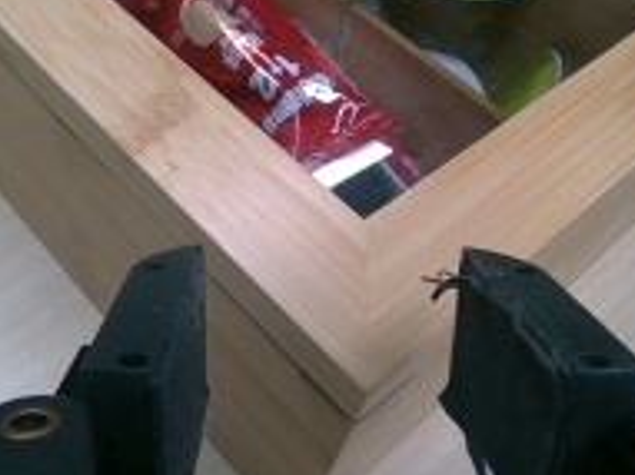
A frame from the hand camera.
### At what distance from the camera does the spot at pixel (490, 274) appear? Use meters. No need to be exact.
The depth is 0.09 m.

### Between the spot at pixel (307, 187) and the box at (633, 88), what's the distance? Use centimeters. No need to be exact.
Looks like 8 cm.

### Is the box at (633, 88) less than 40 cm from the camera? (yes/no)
Yes

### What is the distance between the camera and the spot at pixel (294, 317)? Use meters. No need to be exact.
It's 0.12 m away.

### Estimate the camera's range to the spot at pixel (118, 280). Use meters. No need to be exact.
Roughly 0.18 m from the viewpoint.

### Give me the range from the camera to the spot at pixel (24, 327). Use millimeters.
Depth: 200 mm.

